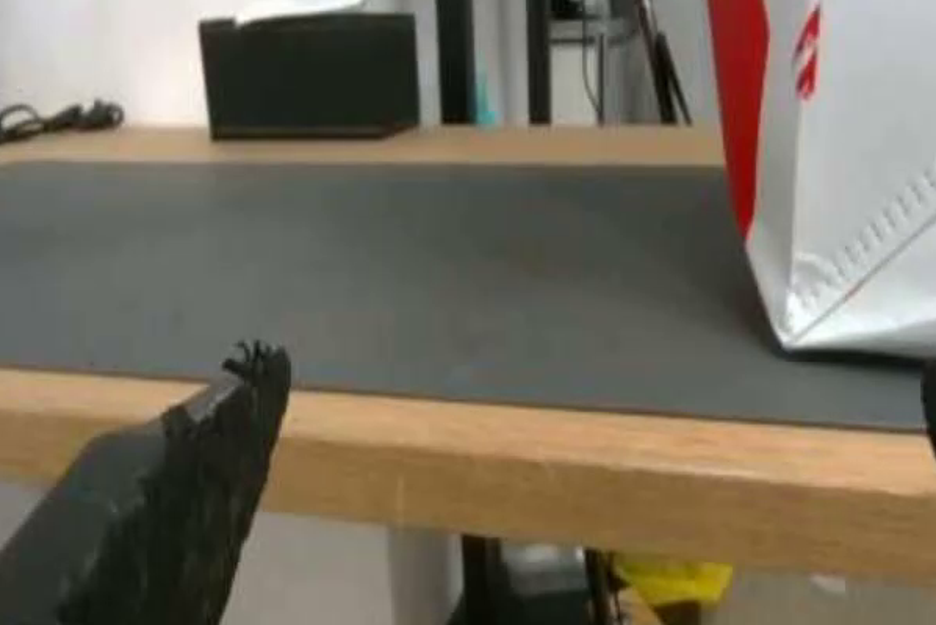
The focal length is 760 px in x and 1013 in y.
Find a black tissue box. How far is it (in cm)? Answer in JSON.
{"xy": [323, 74], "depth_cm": 77.3}
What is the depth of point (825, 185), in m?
0.242
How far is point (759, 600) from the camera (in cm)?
150.3
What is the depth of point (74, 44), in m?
0.974
